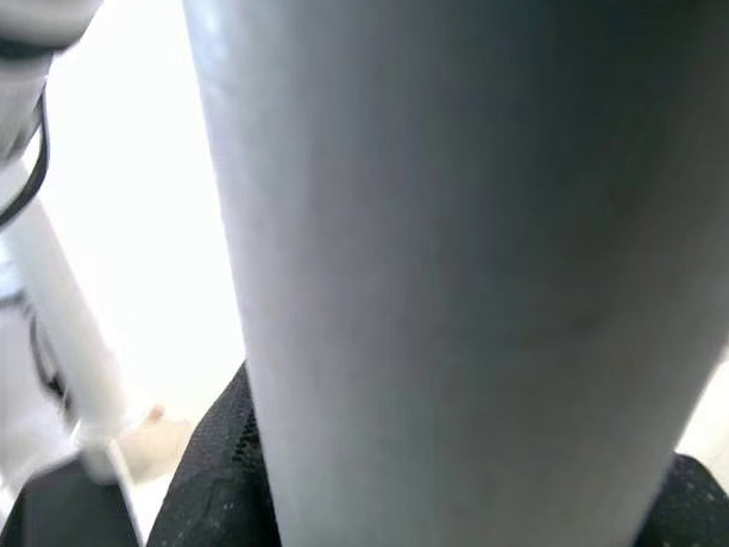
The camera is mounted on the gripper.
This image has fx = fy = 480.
**Question:** depth from camera for the point at (x=81, y=268)
A rough figure will do.
**Answer:** About 0.38 m

**Question:** How far is the point at (x=12, y=20) beyond the point at (x=509, y=165) as seen from the camera? A rough figure will do.
**Answer:** About 0.11 m

**Question:** What's the depth to the point at (x=41, y=88)? A rough figure will do.
**Answer:** About 0.18 m

**Question:** Checking: how far is the point at (x=561, y=132) from my camera right now? A rough figure will do.
**Answer:** About 0.04 m

**Question:** quick q: the point at (x=43, y=319) farther from cam than the point at (x=420, y=196)?
**Answer:** Yes

**Question:** What's the as-the-crow-flies distance from the point at (x=12, y=20) to the point at (x=81, y=268)? A rough figure will do.
**Answer:** About 0.26 m

